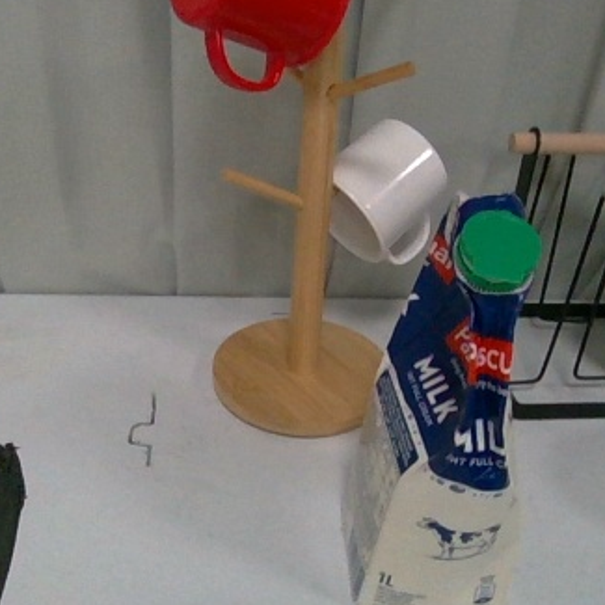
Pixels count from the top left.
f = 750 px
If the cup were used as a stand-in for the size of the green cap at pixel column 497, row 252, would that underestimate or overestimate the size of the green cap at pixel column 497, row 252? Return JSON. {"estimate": "overestimate"}
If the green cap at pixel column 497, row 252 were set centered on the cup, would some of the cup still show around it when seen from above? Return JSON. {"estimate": "yes"}
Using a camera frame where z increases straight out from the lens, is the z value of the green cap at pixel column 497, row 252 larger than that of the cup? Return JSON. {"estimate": "no"}
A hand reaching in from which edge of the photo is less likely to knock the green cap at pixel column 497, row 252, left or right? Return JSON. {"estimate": "left"}
